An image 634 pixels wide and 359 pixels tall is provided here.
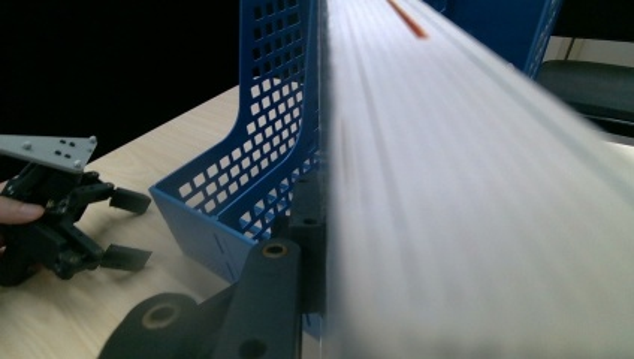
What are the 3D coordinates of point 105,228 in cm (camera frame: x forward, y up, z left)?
(38.2, -5.7, 24.9)

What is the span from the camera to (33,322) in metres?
0.293

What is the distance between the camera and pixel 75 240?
11.29 inches

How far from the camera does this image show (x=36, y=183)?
27.2cm

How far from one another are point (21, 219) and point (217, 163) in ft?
0.538

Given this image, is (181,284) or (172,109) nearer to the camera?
(181,284)

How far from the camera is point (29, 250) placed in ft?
0.904

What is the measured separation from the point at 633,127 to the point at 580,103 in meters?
0.139

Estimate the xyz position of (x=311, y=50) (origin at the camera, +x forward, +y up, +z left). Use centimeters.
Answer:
(28.2, 11.3, 0.3)

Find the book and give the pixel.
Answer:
(480, 186)

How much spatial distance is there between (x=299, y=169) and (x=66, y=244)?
214 mm

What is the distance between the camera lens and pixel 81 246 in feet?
0.940

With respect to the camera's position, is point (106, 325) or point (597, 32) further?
point (597, 32)

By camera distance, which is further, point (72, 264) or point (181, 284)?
point (181, 284)

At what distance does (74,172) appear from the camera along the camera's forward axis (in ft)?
0.908

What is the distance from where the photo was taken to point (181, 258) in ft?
1.101

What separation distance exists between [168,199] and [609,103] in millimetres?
1218

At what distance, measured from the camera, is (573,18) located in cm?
85.1
